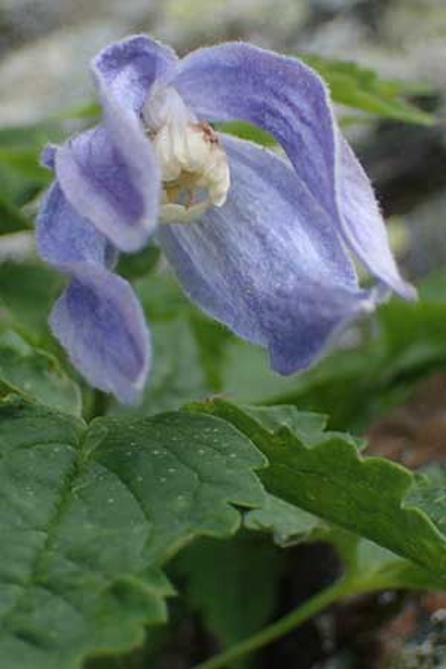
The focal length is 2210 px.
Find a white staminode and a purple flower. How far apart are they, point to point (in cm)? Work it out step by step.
White staminode: at (185, 158), depth: about 23.5 cm
Purple flower: at (210, 208), depth: about 24.6 cm
Gap across the image: about 0.5 cm
Depth gap = 24.6 - 23.5 = 1.1 cm
Total distance = sqrt(gap across the image^2 + depth gap^2) = sqrt(0.5^2 + 1.1^2) = 1.2 cm
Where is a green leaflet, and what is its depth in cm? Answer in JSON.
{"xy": [369, 91], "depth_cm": 29.6}
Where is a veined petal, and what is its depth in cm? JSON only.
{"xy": [296, 133], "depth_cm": 23.2}
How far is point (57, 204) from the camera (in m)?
0.229
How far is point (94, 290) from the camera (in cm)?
21.7
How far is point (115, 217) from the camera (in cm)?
21.3
